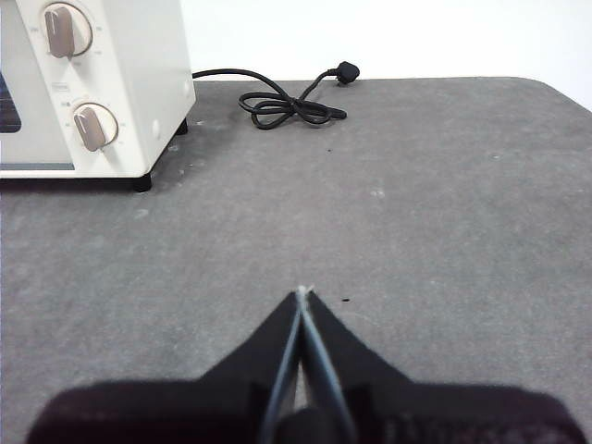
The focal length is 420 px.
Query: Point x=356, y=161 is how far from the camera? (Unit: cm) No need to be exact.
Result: Seen from the camera, point x=356, y=161 lies at a depth of 47 cm.
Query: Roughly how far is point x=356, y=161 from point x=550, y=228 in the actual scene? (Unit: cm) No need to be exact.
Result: The vector from point x=356, y=161 to point x=550, y=228 has a length of 20 cm.
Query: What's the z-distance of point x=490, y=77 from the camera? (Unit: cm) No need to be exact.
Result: Point x=490, y=77 has a depth from the camera of 72 cm.
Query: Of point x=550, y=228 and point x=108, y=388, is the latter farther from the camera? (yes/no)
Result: no
